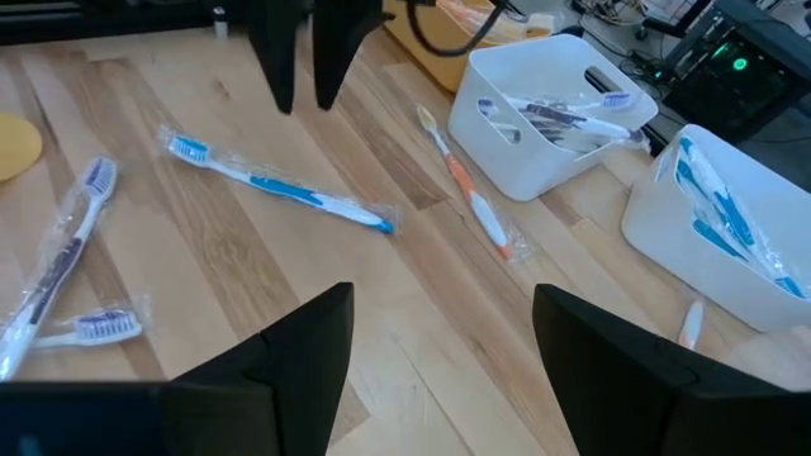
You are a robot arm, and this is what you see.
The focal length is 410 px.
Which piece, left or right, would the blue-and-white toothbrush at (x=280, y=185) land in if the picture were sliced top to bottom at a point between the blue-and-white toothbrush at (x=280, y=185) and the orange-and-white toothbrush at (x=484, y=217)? left
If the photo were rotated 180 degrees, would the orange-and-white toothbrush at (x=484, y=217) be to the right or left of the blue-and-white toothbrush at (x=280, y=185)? left
